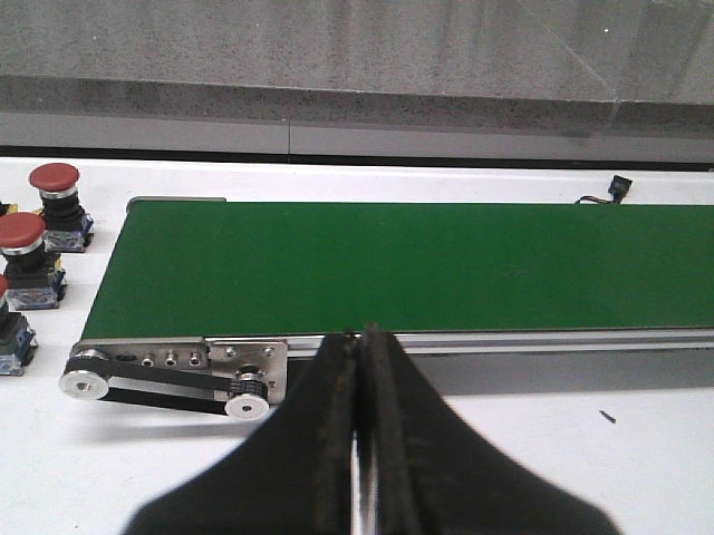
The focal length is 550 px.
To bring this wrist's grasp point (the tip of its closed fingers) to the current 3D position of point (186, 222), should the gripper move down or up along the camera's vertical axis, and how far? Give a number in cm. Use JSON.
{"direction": "up", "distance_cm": 5.1}

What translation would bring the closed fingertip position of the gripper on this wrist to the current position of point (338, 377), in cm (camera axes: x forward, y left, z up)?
(-2.7, 0.3, 1.1)

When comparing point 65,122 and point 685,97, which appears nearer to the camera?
point 65,122

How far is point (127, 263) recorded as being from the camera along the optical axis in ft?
1.315

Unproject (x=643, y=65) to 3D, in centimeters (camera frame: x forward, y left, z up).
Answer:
(73.6, -37.8, 23.8)

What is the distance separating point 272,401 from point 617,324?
252 millimetres

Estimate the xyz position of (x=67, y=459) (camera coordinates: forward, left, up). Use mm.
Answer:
(357, 187, -138)

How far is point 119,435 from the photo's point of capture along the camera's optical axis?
37.3 cm

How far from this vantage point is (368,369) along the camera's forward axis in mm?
95

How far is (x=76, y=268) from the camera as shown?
49.0 cm

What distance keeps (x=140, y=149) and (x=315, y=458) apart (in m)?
0.632

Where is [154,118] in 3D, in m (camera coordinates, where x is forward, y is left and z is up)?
(0.607, 0.223, 0.138)

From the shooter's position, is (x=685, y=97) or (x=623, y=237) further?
(x=685, y=97)

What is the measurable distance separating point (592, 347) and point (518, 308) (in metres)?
0.059

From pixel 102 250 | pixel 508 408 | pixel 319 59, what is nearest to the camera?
pixel 508 408

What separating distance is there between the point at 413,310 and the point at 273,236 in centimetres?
12.9

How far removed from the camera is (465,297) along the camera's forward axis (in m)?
0.403

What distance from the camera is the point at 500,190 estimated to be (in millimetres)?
652

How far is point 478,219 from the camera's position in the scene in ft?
1.574

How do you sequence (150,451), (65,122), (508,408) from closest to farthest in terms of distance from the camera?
(150,451), (508,408), (65,122)

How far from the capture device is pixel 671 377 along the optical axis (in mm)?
456

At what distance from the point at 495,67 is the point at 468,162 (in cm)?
12.2

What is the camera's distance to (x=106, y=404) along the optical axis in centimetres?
39.0

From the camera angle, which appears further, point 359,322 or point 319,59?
point 319,59

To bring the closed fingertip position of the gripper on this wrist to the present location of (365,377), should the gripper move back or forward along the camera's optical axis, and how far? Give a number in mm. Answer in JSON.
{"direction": "back", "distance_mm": 19}

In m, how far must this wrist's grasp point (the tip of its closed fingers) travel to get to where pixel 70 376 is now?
0.270

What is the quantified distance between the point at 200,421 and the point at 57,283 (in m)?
0.174
